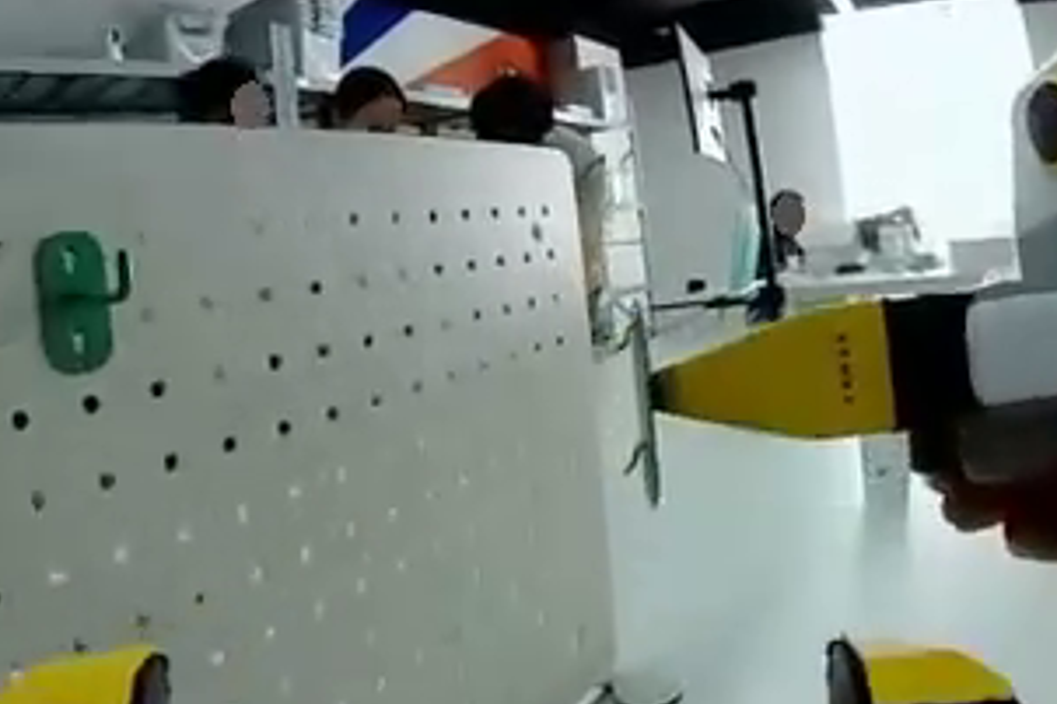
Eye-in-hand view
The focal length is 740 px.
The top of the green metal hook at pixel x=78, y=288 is 13.2 inches above the table.
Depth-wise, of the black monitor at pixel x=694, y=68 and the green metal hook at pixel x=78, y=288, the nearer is the green metal hook.
